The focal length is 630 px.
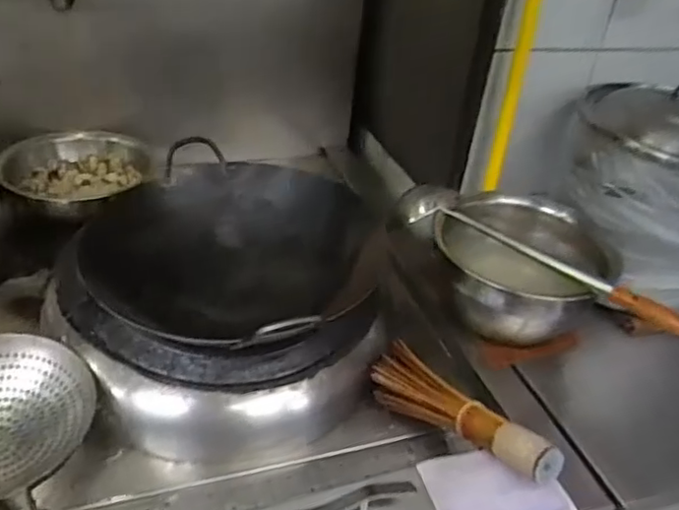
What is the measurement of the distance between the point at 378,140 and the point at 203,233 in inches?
22.61

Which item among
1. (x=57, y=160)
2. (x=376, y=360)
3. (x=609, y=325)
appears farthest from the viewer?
(x=57, y=160)

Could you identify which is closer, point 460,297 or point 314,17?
point 460,297

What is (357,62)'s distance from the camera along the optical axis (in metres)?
1.57

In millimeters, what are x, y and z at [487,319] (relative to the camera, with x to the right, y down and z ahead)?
(238, 103, 1003)

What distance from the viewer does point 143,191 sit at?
3.364 ft

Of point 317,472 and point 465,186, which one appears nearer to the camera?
point 317,472

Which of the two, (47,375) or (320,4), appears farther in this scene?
(320,4)

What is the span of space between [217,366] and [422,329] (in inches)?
16.27

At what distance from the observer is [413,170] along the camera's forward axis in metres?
1.39

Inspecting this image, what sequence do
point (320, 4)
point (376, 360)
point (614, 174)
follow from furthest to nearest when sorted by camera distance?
point (320, 4) → point (614, 174) → point (376, 360)

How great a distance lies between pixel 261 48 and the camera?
5.353 ft

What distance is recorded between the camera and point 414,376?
86.9 cm

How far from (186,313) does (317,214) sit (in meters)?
0.27

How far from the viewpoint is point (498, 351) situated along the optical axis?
989mm

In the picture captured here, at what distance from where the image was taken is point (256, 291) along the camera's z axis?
100.0cm

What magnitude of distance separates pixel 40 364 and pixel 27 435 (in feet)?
0.30

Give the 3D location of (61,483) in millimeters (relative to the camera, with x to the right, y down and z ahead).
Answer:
(-344, 283, 774)

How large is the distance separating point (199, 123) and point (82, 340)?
103.9 centimetres

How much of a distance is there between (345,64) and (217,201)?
653mm

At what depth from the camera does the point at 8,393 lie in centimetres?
81.8

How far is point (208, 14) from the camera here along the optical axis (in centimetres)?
164.0

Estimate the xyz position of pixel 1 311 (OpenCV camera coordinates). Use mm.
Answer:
(-569, 95, 1052)
